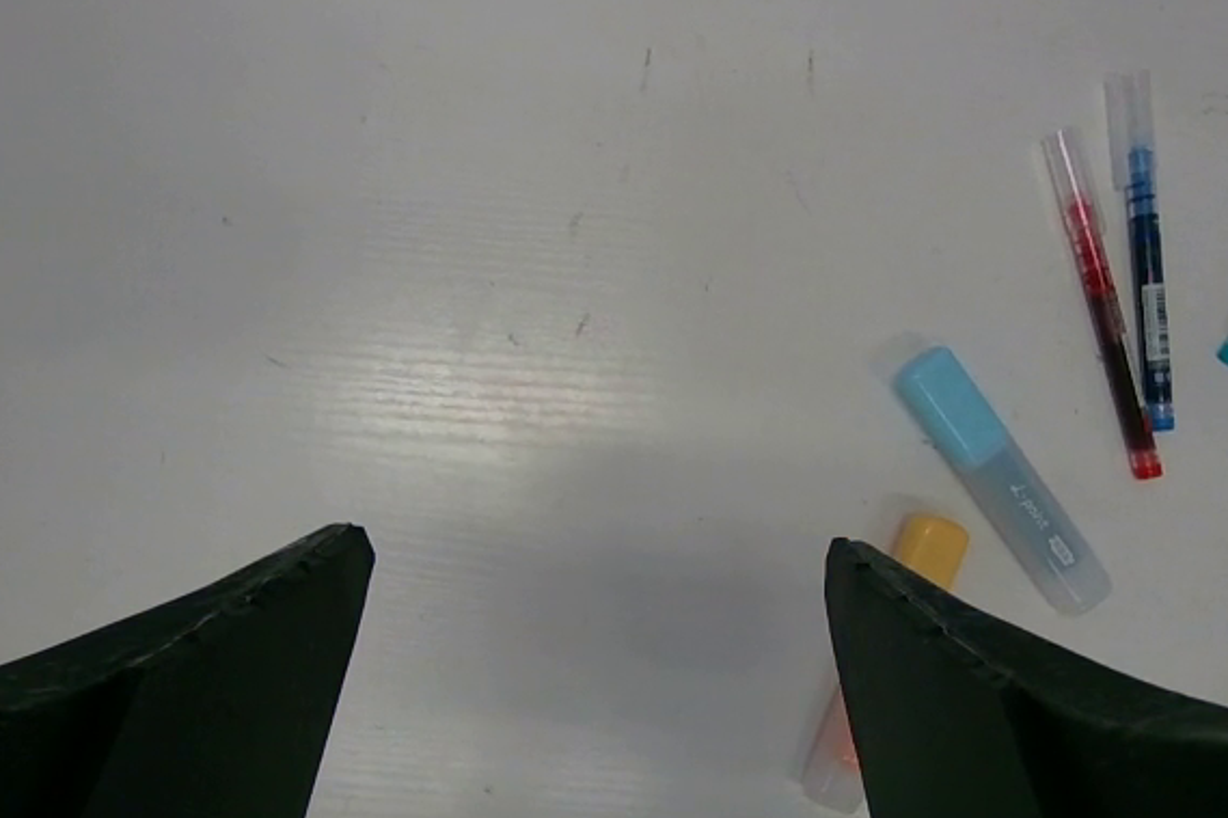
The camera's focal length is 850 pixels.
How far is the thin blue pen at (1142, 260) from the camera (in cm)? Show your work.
Actual size ~ 14.2 cm
Edges: (1126, 75), (1158, 429)
Apparent size = sqrt((1158 - 1126)**2 + (429 - 75)**2) = 355 px
Distance = focal length * actual size / apparent size = 850 * 14.2 / 355 = 34.0 cm
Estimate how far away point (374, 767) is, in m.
0.323
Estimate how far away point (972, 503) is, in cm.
33.2
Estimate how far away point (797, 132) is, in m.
0.329
